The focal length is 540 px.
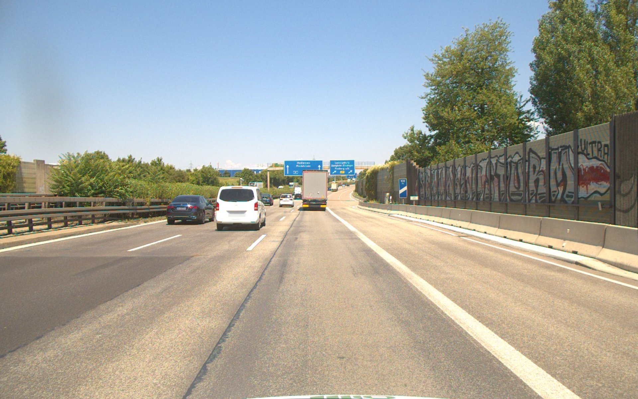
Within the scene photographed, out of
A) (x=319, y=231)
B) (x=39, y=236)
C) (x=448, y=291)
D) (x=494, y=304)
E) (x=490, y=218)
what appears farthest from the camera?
(x=319, y=231)

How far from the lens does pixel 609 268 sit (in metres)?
11.6

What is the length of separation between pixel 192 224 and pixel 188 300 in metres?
19.3

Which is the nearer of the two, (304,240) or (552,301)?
(552,301)

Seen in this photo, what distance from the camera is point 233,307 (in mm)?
7430

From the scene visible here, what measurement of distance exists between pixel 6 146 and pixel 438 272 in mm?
65688

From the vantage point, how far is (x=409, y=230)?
2363cm

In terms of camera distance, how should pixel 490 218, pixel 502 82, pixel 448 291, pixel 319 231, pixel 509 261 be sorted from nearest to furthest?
pixel 448 291, pixel 509 261, pixel 490 218, pixel 319 231, pixel 502 82

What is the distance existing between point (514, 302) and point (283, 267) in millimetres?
5289

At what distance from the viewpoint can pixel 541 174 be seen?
62.6 ft

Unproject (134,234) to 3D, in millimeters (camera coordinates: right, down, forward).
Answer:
(-7652, 1453, 21602)

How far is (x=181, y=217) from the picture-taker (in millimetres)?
25838

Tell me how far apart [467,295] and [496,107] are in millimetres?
35753

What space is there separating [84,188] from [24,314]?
19.3 meters

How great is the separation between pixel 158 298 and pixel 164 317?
1.42 m

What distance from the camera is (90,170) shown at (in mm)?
26339

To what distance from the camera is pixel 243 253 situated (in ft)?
46.8

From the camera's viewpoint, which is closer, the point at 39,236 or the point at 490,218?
the point at 39,236

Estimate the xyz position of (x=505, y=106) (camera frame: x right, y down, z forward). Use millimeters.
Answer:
(13986, -6570, 41365)

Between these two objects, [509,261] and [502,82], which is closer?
[509,261]

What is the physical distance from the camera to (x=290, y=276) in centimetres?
1029

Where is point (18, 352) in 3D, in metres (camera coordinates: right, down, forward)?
(-3.02, 1.47, 5.30)

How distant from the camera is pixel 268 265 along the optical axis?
12014mm
